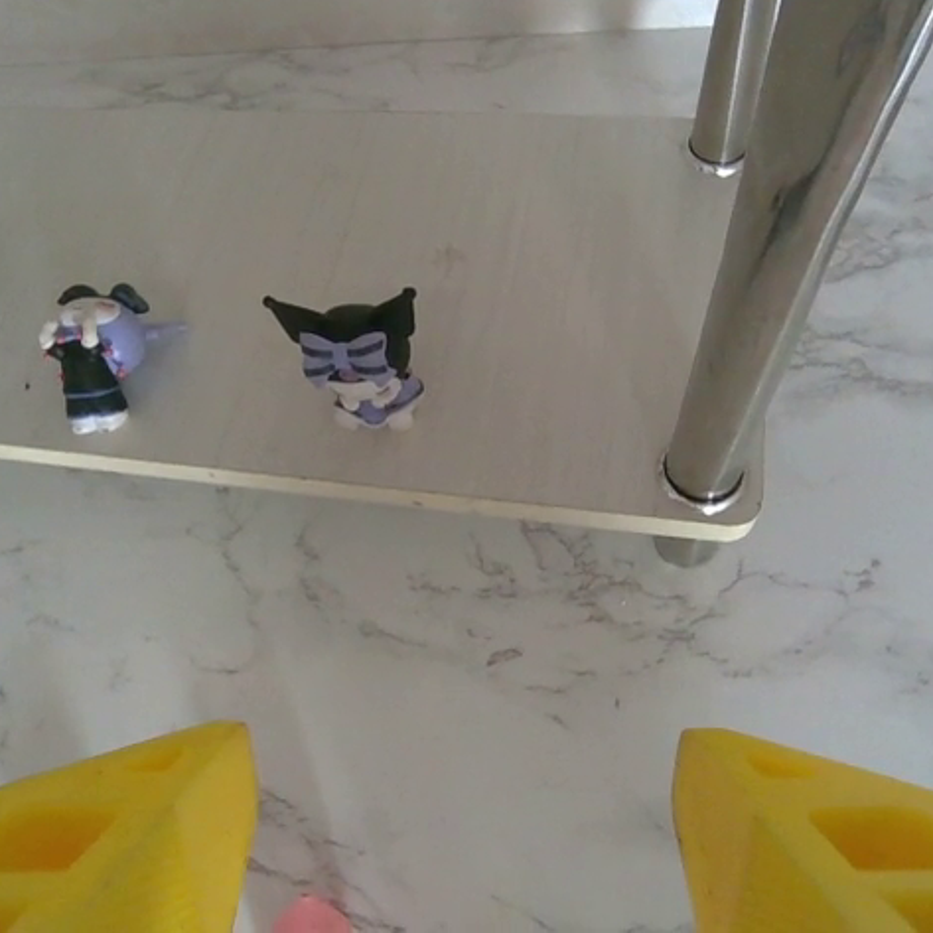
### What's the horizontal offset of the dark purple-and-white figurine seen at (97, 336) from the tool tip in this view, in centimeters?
Maybe 14.0 centimeters to the left.

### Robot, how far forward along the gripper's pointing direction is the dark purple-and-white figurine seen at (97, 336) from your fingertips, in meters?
0.216 meters forward.

